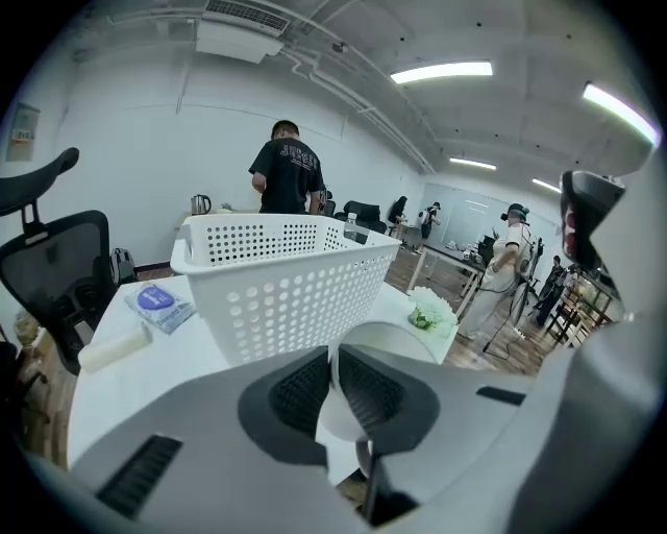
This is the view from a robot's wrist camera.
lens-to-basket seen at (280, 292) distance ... 15 centimetres
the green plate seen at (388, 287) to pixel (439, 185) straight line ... not found
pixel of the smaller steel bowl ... no smaller steel bowl in view
